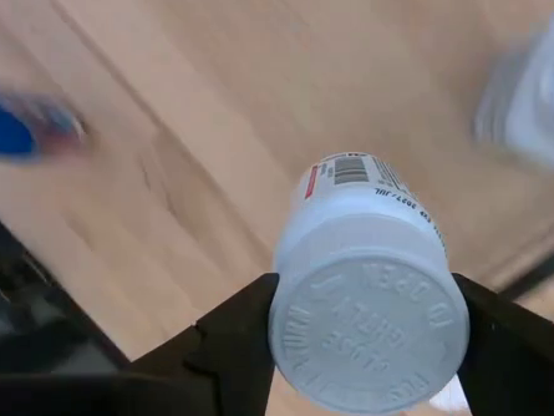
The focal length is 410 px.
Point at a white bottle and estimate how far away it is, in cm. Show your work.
Pixel: (370, 312)
Edge pixels: (281, 278), (459, 293)
Apparent size = √((459 − 281)² + (293 − 278)²) = 179 px
Actual size ≈ 3.8 cm
Distance = focal length × actual size ÷ apparent size = 410 × 3.8 ÷ 179 = 8.7 cm
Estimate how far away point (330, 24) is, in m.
0.188
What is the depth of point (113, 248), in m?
0.397
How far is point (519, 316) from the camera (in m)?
0.079
